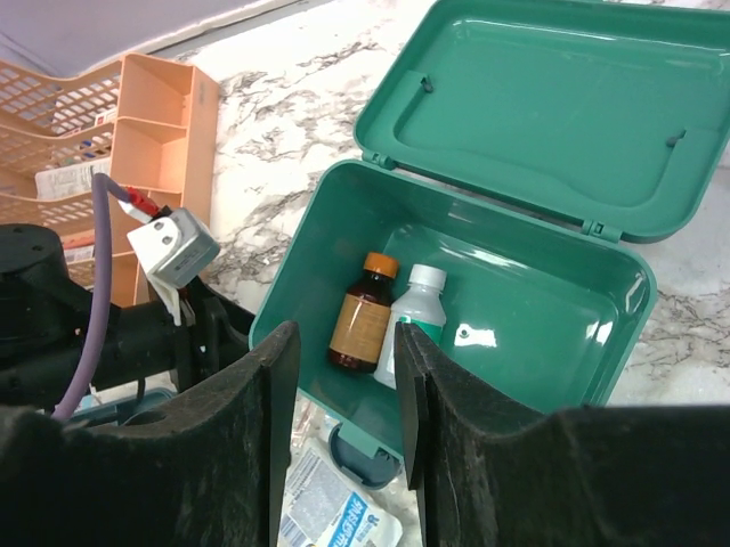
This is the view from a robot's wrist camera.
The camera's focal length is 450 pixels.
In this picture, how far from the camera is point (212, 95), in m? 0.551 m
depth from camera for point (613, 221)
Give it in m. 0.241 m
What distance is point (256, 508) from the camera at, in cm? 8.6 cm
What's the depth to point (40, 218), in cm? 58.0 cm
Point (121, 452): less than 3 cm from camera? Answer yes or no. no
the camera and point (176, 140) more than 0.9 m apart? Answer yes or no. no
